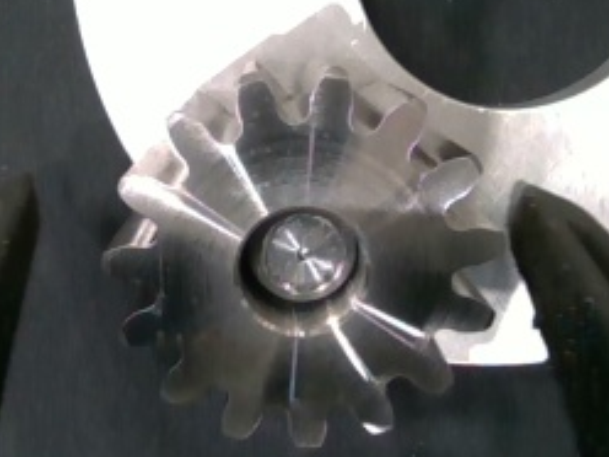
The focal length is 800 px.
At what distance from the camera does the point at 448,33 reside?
135 mm

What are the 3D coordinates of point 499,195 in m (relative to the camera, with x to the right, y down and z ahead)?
(0.031, -0.005, 0.132)

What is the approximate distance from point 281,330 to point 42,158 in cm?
5.8

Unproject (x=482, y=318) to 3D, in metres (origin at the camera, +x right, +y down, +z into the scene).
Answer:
(0.024, 0.012, 0.112)

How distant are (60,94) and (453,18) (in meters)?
0.067

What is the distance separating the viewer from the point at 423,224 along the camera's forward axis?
106mm

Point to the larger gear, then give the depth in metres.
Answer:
[303, 259], 0.107 metres

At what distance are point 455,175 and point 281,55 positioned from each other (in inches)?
1.36

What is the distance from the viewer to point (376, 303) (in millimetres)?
106

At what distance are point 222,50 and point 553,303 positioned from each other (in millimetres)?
61

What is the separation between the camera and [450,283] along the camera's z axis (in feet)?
0.356

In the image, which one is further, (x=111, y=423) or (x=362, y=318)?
(x=111, y=423)

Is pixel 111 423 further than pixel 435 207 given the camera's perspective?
Yes

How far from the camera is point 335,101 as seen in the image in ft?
0.338

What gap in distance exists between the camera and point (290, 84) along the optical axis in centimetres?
12.1

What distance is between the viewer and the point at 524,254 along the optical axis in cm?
12.3

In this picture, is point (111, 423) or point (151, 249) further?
point (111, 423)

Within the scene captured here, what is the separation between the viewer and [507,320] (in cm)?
13.8
